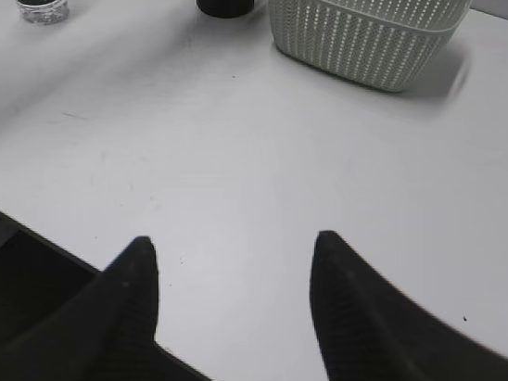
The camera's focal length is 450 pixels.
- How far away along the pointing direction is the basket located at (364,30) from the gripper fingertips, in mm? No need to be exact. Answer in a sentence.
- Counting only the direction the gripper points, the basket located at (364,30) is ahead of the jaw tips by 360 mm.
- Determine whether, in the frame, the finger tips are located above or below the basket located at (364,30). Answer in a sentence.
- In the frame, the finger tips are below the basket located at (364,30).
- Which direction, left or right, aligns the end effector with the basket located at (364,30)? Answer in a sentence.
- From the hand's current position, the basket located at (364,30) is to the right.
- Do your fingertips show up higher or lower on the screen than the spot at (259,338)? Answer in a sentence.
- In the frame, the fingertips appear higher than the spot at (259,338).
